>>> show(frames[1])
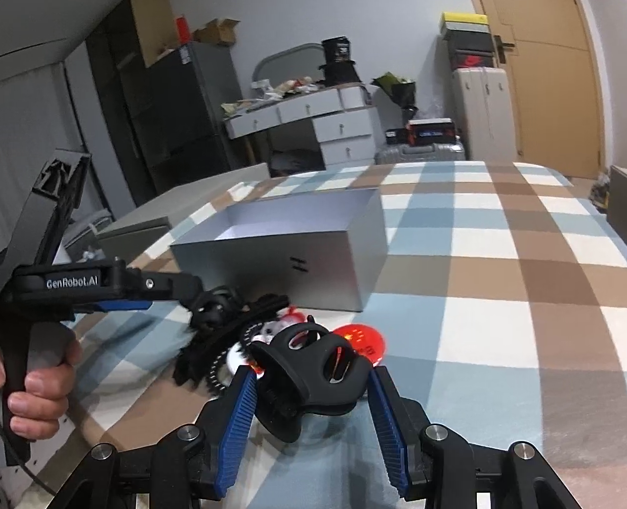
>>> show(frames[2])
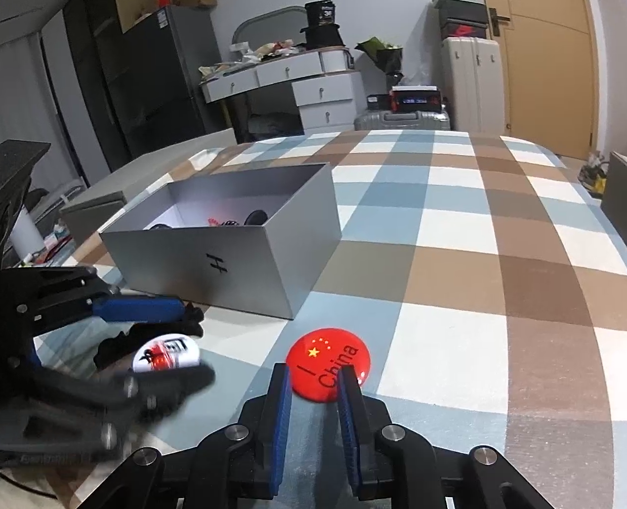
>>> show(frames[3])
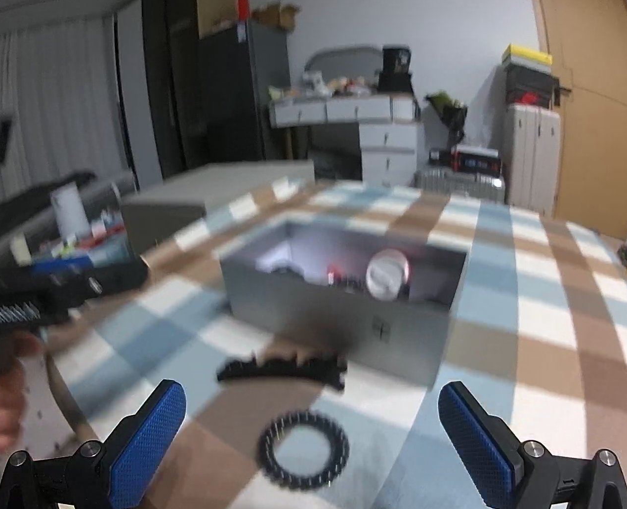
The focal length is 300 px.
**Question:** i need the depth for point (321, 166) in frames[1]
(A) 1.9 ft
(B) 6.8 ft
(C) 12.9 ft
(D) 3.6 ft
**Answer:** (B)

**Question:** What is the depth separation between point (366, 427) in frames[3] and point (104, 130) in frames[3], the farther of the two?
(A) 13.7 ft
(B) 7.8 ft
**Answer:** (B)

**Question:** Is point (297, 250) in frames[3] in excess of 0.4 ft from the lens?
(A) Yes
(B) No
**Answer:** (A)

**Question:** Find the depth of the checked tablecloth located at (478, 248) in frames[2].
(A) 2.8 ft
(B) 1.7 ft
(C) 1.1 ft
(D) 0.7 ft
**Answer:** (D)

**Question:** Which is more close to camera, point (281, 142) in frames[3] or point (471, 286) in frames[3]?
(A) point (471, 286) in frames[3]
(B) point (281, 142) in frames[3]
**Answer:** (A)

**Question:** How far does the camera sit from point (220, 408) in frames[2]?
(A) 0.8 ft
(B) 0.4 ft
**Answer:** (B)

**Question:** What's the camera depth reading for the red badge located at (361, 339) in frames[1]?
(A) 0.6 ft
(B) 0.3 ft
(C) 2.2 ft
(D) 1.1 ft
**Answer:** (A)

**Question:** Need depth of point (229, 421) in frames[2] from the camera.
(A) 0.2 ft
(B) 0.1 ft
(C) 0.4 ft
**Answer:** (C)

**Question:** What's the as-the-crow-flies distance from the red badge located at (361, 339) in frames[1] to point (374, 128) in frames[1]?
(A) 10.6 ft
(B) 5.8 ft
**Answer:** (B)

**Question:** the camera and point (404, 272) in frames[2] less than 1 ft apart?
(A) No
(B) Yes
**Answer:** (B)

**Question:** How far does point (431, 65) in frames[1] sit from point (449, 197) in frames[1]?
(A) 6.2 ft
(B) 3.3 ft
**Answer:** (A)

